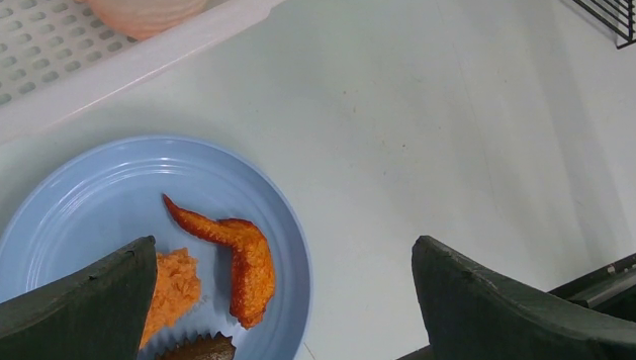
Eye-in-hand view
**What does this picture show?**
A plate with a chicken wing and other food on it sits on a pale surface, with a perforated white tray or rack nearby and dark gripper fingers at the edges of the view.

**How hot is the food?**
Can't tell from a photo.

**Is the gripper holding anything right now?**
No, there is nothing between its fingers.

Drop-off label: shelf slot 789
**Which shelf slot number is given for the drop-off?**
The drop-off is shelf slot 789.

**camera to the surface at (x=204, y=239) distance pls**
around 29.6 cm

